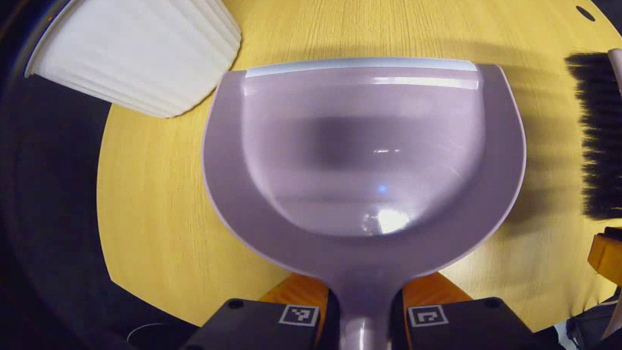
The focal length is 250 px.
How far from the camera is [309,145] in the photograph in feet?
0.531

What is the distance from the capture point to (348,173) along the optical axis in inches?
6.11

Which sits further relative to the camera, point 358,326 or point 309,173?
point 309,173

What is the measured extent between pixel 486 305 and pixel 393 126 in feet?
0.423

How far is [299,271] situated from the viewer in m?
0.115

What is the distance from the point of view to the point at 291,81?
157mm

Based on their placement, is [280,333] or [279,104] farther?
[279,104]

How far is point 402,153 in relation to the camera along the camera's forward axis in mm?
148

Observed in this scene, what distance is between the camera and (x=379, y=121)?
0.496 ft

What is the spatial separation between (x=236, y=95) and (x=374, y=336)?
18.8 centimetres

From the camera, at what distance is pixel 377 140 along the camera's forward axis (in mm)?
152

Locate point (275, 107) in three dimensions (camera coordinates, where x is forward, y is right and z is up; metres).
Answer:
(0.164, -0.026, 0.053)

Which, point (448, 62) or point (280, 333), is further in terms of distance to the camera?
point (448, 62)

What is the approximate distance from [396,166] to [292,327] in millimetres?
121

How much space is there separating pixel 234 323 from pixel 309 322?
28mm

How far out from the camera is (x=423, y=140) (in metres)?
0.145

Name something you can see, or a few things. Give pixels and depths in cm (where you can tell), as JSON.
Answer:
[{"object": "dustpan", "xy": [364, 152], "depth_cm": 15.4}, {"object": "desktop", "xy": [364, 0]}, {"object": "ribbed white garbage bin", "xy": [135, 53]}]

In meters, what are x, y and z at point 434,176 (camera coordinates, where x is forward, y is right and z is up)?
(0.141, 0.078, -0.001)
